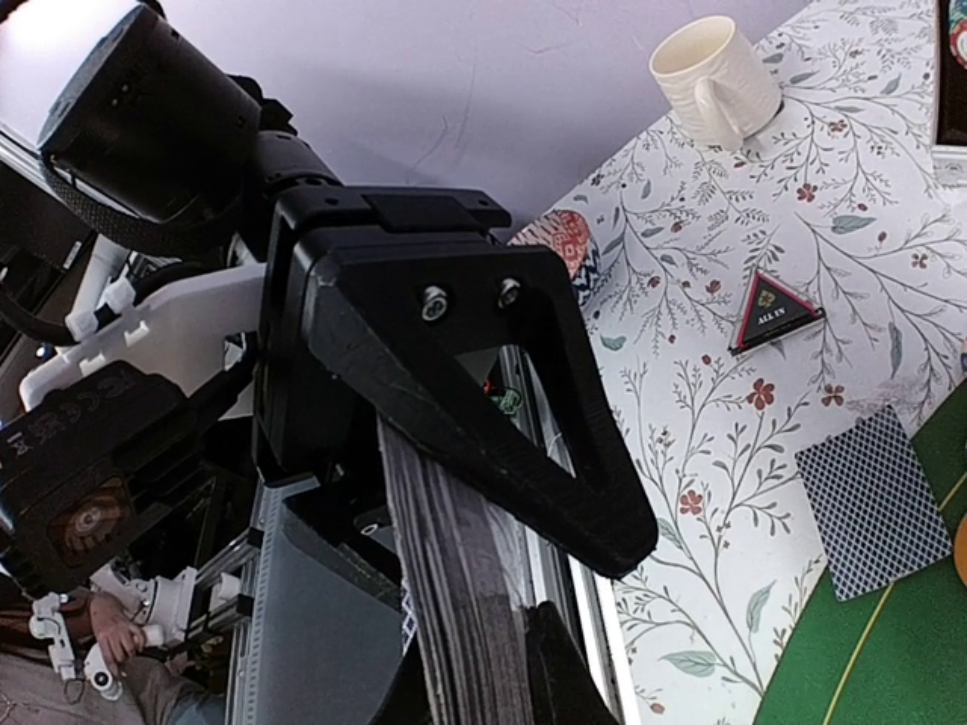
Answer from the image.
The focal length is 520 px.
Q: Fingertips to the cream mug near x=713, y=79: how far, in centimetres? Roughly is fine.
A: It measures 41 cm.
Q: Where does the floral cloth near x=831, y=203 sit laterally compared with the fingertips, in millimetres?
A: Just about 242 mm right.
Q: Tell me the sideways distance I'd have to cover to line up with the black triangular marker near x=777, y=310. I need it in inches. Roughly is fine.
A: From here, 7 in right.
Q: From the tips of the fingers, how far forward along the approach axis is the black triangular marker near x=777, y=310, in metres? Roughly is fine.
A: Around 0.21 m to go.
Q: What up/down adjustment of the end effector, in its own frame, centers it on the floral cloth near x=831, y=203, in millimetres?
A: Move 62 mm up.
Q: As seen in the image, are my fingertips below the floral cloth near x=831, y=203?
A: Yes.
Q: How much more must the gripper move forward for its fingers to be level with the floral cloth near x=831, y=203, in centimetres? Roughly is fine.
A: Roughly 25 cm ahead of the tips.
